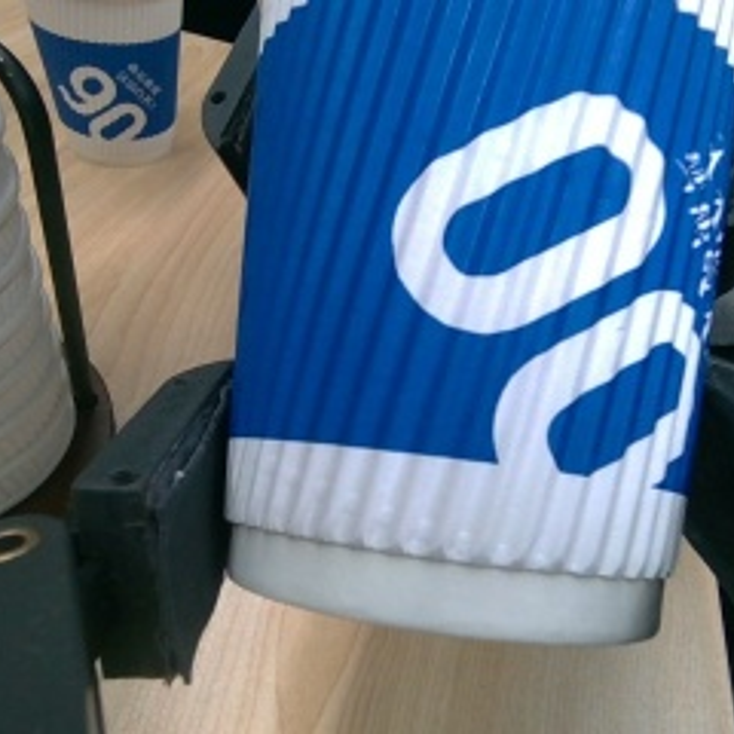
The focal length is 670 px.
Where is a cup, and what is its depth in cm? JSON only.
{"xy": [496, 136], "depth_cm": 5.9}
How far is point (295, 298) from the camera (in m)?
0.066
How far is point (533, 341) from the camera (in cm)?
6.2
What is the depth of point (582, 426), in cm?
6.3
